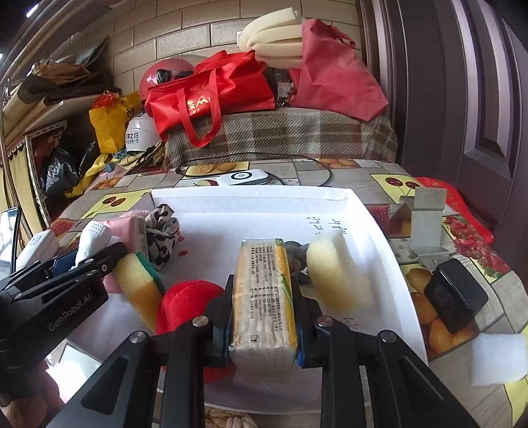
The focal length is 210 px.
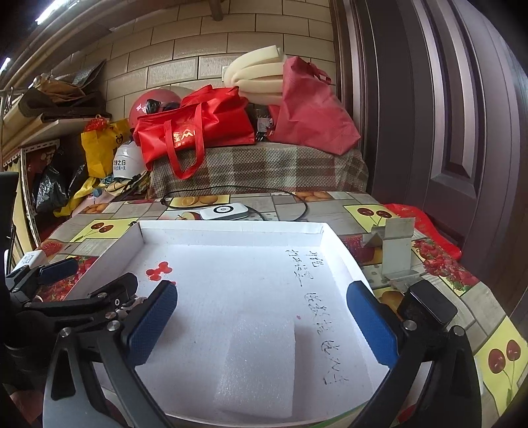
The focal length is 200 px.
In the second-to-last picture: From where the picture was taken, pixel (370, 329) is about 5.4 inches away.
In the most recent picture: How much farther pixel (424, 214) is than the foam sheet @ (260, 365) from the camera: 16.3 inches.
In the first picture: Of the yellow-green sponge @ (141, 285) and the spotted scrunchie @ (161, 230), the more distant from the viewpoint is the spotted scrunchie.
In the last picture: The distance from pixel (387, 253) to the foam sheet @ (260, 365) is 8.5 inches.
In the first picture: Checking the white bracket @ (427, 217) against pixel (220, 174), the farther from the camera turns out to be pixel (220, 174).
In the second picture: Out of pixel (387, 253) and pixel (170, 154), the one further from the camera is pixel (170, 154).
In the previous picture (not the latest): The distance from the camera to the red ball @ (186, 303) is 4.0 inches.
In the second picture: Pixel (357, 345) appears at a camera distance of 5.8 inches.
